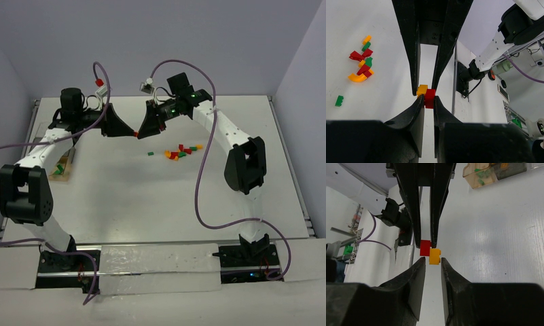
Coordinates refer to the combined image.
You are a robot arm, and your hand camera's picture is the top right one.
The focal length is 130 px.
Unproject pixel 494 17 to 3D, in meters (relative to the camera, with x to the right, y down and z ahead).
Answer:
(0.319, -0.347, 0.703)

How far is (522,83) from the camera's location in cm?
125.9

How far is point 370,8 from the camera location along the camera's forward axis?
18.85 inches

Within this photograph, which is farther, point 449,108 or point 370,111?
point 449,108

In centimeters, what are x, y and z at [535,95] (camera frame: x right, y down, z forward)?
(104.8, 13.1, 136.5)

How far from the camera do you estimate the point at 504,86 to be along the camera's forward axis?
3.541ft

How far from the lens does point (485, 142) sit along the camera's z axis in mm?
31

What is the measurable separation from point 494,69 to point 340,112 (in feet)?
3.364

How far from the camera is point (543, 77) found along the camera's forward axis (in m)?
1.003

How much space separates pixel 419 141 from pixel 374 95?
0.299 m

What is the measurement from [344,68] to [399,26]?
0.290 metres

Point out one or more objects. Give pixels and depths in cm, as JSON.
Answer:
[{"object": "joined red brick", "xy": [430, 98], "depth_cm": 14.1}]

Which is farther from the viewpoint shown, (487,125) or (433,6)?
(433,6)

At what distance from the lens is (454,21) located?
120mm

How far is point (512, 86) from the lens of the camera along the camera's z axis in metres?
1.309

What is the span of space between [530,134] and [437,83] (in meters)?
1.143

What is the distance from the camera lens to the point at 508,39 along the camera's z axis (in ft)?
1.237

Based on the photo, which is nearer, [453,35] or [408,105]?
[453,35]
